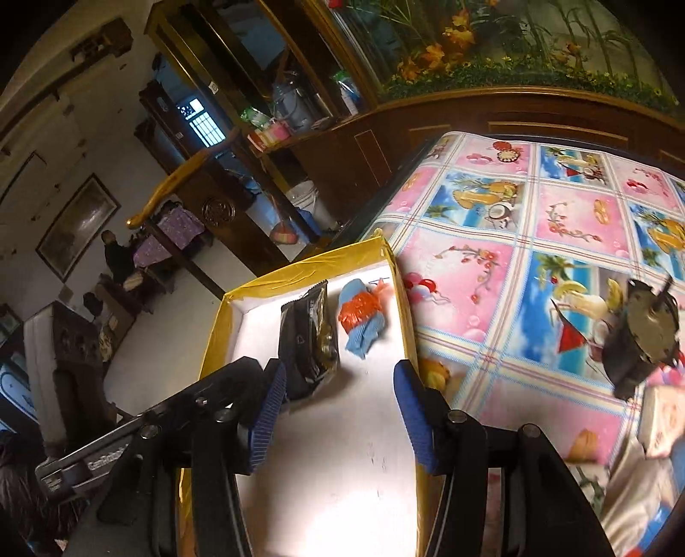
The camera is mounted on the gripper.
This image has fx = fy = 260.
est. distance the yellow-rimmed box @ (x=308, y=268) to the surface at (x=478, y=417):
23.8 cm
spatial distance the black foil packet @ (x=306, y=343) to the surface at (x=380, y=404):
8.5 cm
the surface at (x=134, y=274)–the surface at (x=364, y=163) distance:
317.8 cm
the surface at (x=531, y=226) ↔ the surface at (x=445, y=421) distance:
28.4 cm
the surface at (x=478, y=417) distance to camera:
16.5 cm
